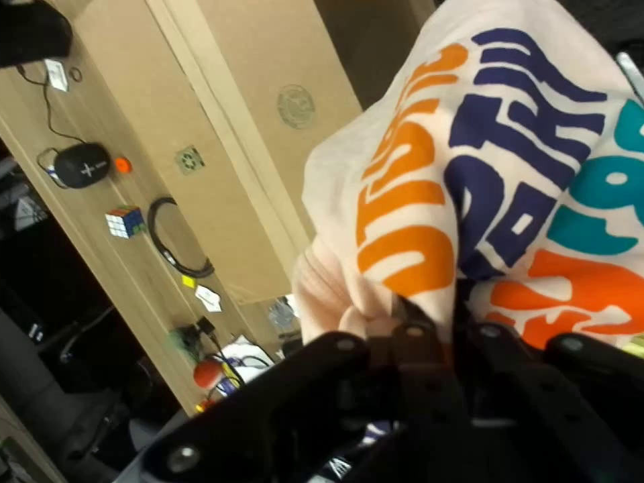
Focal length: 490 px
What's the distance to the spot at pixel (555, 262) from the camera position? -> The picture puts the spot at pixel (555, 262) at a depth of 155 mm.
Okay, how far behind the spot at pixel (409, 318) does the spot at pixel (390, 22) sit? -> The spot at pixel (390, 22) is more remote from the camera than the spot at pixel (409, 318) by 504 mm.
Need depth of the spot at pixel (342, 382) from the camera. -> The distance between the lens and the spot at pixel (342, 382) is 111 mm.
Estimate how far from the lens the spot at pixel (146, 22) is. -> The camera is separated from the spot at pixel (146, 22) by 617 mm.
Give the depth of the spot at pixel (540, 243) relative to the camera. -> The camera is separated from the spot at pixel (540, 243) by 157 mm.
